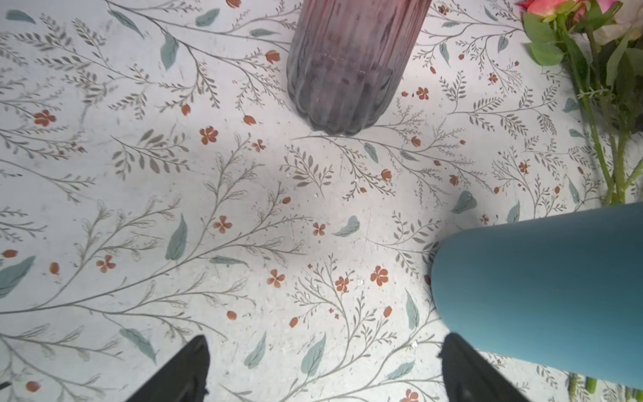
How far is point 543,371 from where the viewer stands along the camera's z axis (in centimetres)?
24.2

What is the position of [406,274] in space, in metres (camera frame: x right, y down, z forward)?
(0.078, 0.064, 0.240)

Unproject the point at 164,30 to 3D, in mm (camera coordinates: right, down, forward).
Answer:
(-153, -156, 256)

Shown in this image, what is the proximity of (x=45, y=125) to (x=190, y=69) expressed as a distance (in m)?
0.123

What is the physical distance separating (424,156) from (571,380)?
0.242 meters

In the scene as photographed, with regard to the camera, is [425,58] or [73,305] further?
[425,58]

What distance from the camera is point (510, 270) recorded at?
0.161 metres

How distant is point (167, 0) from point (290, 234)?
0.255m

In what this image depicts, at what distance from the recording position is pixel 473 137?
295 millimetres

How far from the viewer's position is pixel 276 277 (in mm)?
219

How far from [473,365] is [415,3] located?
170mm

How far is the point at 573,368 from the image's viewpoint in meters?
0.144

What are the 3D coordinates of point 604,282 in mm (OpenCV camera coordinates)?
(128, 35, 116)

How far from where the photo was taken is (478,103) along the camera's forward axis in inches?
12.16

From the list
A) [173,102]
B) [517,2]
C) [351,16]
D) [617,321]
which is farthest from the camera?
[517,2]

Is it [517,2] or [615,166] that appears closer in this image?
[615,166]

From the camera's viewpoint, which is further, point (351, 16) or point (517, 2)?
point (517, 2)

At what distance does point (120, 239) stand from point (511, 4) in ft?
1.780

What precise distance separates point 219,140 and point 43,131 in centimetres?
13.4

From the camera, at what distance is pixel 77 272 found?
0.637 feet

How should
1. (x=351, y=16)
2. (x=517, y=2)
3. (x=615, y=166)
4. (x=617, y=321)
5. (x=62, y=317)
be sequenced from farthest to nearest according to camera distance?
1. (x=517, y=2)
2. (x=615, y=166)
3. (x=62, y=317)
4. (x=351, y=16)
5. (x=617, y=321)

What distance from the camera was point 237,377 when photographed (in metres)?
0.196

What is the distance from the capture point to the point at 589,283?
122mm
